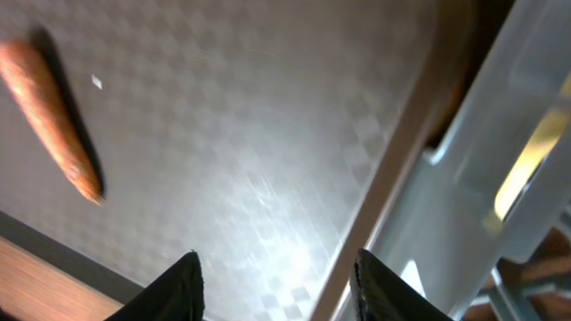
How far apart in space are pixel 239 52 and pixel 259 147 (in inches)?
2.28

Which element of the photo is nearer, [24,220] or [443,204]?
[443,204]

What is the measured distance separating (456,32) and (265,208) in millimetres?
144

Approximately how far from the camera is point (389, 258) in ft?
0.64

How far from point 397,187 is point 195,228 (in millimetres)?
141

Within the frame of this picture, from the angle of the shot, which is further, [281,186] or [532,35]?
[281,186]

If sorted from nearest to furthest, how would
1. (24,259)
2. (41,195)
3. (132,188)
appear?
1. (132,188)
2. (41,195)
3. (24,259)

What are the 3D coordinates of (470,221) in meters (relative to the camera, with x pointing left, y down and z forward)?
(-0.095, 0.031, 0.168)

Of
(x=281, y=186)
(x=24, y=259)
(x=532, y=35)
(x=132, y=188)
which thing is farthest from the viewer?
(x=24, y=259)

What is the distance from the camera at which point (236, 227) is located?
0.721 feet

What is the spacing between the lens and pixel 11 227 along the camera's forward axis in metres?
0.28

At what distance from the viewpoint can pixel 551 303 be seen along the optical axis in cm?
17.8

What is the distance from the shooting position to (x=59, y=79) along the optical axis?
22.6 centimetres

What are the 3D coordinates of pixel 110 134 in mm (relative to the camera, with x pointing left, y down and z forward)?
(128, -19, 227)

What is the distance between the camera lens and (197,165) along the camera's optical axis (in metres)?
0.21

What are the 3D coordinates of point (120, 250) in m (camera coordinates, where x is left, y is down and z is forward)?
(0.137, 0.075, 0.256)

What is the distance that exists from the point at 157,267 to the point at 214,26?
0.19 metres

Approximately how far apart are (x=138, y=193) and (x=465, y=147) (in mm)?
216

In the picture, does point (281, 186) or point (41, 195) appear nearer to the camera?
point (281, 186)

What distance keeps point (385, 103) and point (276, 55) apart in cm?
6.6

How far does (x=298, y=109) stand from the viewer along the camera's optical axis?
0.613ft

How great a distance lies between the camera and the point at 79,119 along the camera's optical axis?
231mm

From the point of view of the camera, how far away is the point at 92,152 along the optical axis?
236mm
